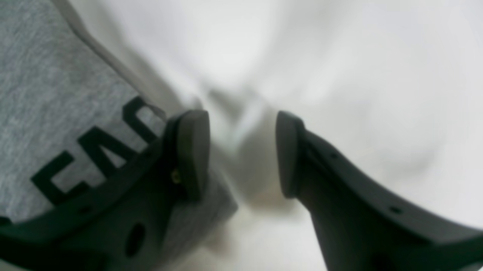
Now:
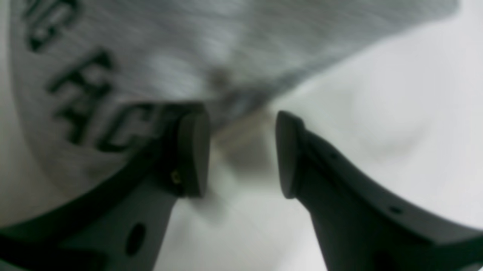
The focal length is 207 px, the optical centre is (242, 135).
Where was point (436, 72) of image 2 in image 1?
[167, 78]
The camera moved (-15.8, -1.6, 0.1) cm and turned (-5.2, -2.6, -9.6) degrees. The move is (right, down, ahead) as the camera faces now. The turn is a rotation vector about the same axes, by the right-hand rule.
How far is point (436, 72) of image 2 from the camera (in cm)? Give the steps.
Same point in image 1: (167, 78)
Lens distortion: small
With the camera's turn undone = (167, 78) rotated by (5.2, 2.6, 9.6) degrees = (187, 47)
Disparity in x = 187 - 436 = -249 px
Pixels from centre = 187 - 242 = -55 px
Depth = (focal length * move right - pixels from centre * move ahead) / disparity = (207 * (-15.8) - (-55) * 0.1) / (-249) = (-3270.6 - (-5.5)) / (-249) = -3265.1 / (-249) = 13.1 cm
